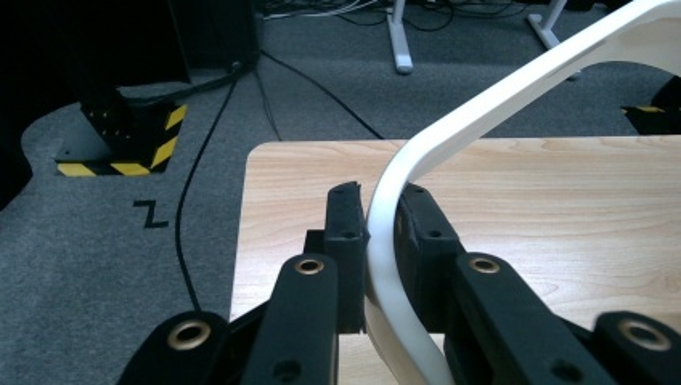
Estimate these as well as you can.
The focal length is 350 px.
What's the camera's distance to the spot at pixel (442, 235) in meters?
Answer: 0.08 m
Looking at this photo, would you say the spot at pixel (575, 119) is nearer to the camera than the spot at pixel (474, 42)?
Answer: yes
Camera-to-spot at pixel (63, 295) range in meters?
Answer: 0.87 m
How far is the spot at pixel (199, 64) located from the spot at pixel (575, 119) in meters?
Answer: 1.49 m
